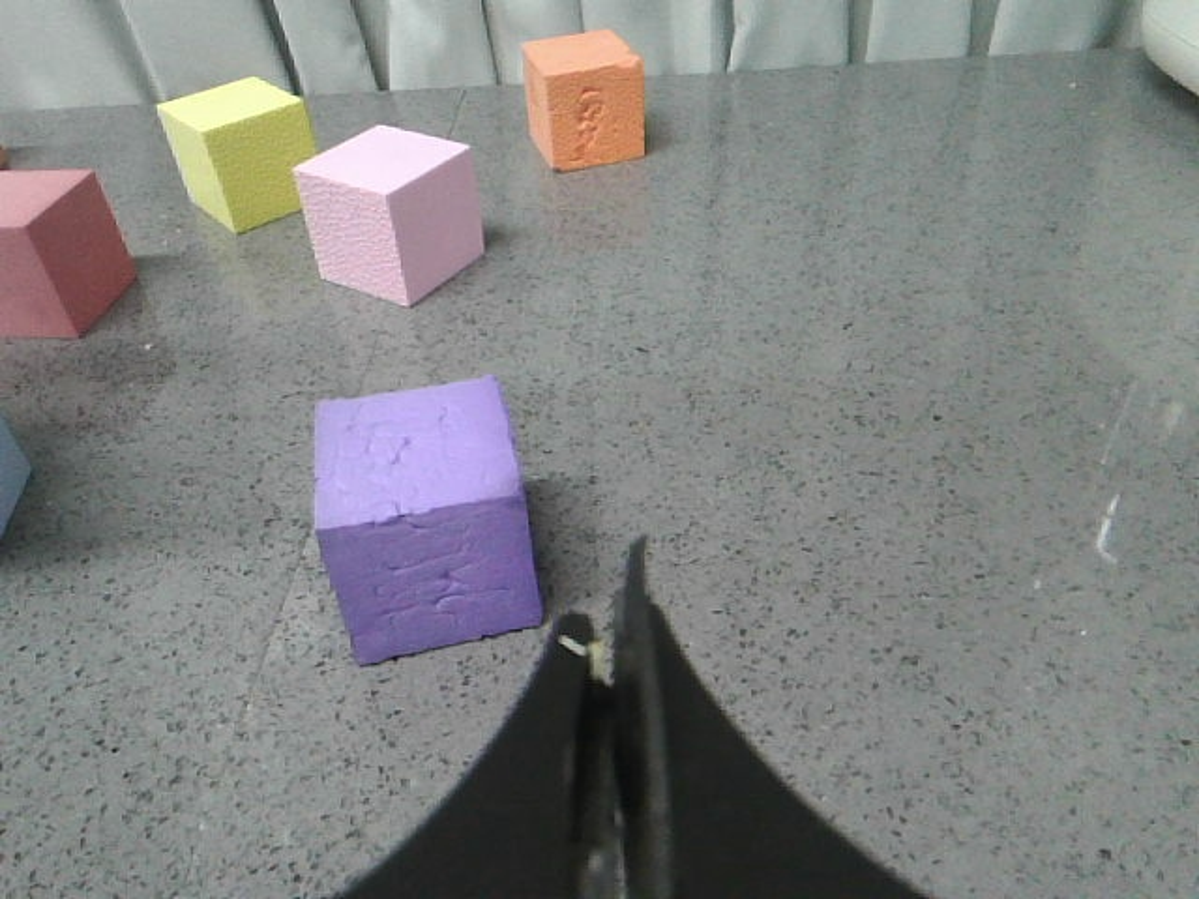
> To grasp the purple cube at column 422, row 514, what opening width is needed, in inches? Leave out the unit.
2.3
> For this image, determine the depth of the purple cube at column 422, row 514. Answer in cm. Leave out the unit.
25.7
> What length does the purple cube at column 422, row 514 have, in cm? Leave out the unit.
8.1
